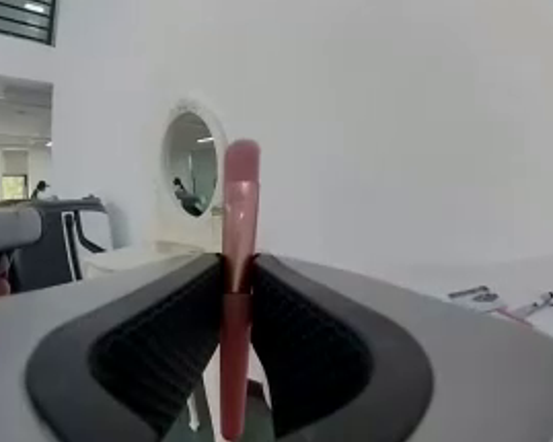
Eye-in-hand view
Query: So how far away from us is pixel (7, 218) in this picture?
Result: approx. 0.16 metres
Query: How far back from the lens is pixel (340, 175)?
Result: approx. 1.21 metres
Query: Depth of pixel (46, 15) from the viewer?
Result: approx. 2.56 metres
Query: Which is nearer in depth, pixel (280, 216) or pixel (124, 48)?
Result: pixel (280, 216)
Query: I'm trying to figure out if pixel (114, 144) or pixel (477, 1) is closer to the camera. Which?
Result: pixel (477, 1)
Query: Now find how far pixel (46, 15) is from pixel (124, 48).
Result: approx. 2.15 metres
